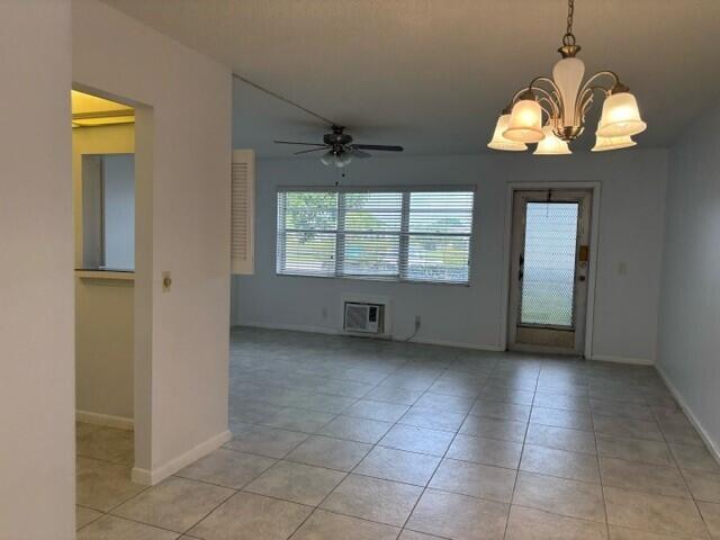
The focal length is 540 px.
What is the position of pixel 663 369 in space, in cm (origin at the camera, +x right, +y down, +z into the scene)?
(297, 97, 530)

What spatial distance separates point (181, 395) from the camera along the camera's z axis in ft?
9.97

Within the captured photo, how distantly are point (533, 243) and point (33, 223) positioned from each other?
5472 mm

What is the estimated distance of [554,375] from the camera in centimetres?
531

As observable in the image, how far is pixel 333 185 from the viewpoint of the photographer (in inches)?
275

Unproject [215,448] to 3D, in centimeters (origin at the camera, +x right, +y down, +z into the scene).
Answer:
(-89, 109, 331)

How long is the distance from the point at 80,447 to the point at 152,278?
1.35 metres

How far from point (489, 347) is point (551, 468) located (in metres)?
3.29

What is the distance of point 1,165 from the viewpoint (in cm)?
161

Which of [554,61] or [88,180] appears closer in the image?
[554,61]

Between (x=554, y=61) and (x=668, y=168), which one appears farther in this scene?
(x=668, y=168)

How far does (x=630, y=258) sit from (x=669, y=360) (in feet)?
4.27

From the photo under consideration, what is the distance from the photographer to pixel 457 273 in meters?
6.55

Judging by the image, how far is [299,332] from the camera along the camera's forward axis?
7.16 meters

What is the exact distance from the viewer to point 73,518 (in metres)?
1.88

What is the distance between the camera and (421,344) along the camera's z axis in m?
6.59

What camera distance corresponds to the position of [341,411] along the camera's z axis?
409 centimetres

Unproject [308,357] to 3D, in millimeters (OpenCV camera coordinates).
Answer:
(-549, 935, 5805)

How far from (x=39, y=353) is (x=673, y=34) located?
2981 millimetres

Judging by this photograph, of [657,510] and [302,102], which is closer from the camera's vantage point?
[657,510]

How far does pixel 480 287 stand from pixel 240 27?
453cm

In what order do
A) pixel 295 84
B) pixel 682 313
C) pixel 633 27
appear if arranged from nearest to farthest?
pixel 633 27 → pixel 295 84 → pixel 682 313

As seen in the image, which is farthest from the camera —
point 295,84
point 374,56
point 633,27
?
point 295,84
